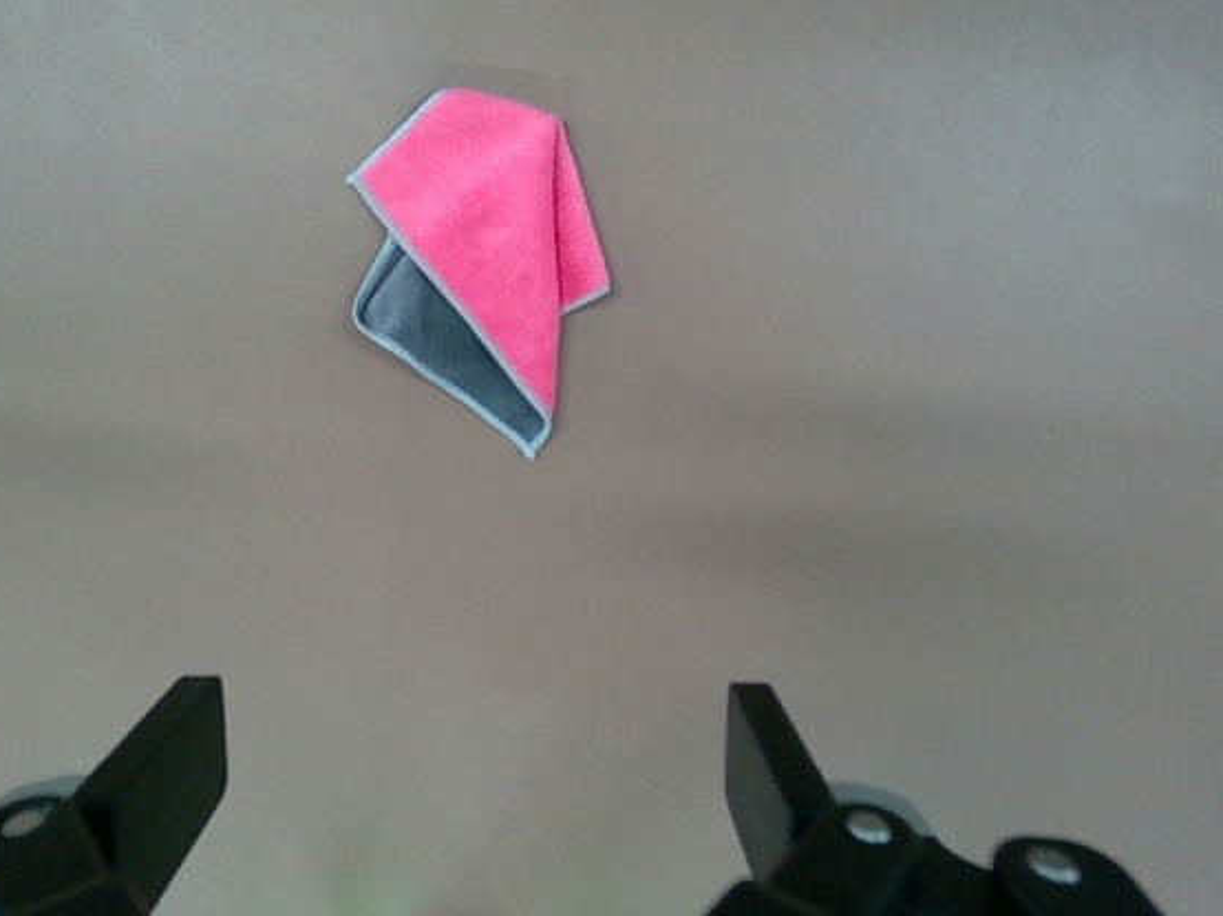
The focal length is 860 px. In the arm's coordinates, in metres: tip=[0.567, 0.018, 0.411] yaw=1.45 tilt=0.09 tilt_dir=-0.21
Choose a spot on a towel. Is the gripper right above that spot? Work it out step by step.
Towel: pixel (493, 254)
Going straight down, the gripper lands at: (521, 358)
Offset right in the image ~ -0.017 m
Offset up in the image ~ 0.066 m
Image right, in the arm's axes = (cos(yaw), sin(yaw)) = (cos(1.45), sin(1.45)) = (0.121, 0.993)
Image up, in the arm's axes = (-sin(yaw), cos(yaw)) = (-0.993, 0.121)
Move = offset right * image right + offset up * image up = -0.017 * (0.121, 0.993) + 0.066 * (-0.993, 0.121) = (-0.068, -0.009) m
New position = tip + move = (0.567, 0.018) + (-0.068, -0.009) = (0.499, 0.009) m
Distance to move = sqrt((-0.068)**2 + (-0.009)**2) = 0.069 m
Lined up (within 0.02 m)? 0.069 >= 0.02, so no
